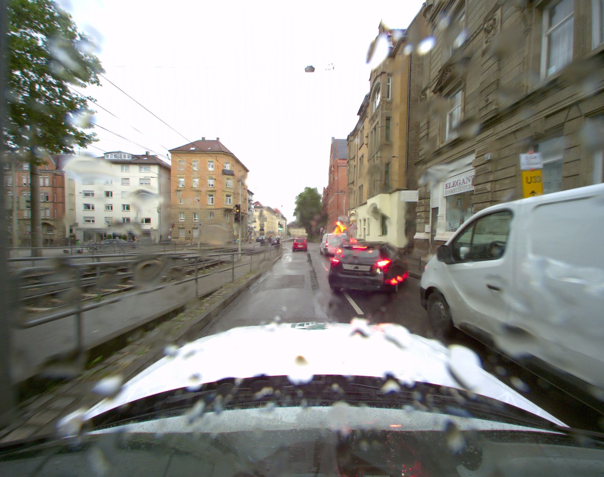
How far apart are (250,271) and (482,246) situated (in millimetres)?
7938

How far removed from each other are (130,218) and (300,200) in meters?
48.4

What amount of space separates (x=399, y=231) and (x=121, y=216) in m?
56.7

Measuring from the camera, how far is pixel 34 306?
18.0ft

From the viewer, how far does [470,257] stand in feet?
9.45

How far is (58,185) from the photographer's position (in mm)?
48126

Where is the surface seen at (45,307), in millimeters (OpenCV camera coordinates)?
(-6184, 1657, 5366)

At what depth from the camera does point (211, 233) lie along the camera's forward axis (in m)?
48.9

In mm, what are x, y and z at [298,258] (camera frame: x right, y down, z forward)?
(-541, 1531, 16601)

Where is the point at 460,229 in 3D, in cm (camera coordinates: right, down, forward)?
(204, -10, 298)

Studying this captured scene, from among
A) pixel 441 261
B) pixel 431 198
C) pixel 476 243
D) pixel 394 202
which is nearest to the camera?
pixel 476 243

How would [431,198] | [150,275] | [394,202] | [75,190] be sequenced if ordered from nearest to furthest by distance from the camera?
[150,275], [431,198], [394,202], [75,190]

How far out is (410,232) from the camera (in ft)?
53.3

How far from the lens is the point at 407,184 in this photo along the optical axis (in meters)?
16.2

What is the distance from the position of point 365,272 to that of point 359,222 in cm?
2275

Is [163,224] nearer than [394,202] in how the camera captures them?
No

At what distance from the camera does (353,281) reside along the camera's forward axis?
18.8ft

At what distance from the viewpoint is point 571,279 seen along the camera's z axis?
5.62 ft

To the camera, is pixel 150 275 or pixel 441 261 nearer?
pixel 441 261

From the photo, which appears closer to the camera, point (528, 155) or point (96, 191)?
point (528, 155)

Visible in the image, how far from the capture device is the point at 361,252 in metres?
5.68

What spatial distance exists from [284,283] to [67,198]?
67.2 metres

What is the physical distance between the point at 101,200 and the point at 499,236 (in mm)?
65404
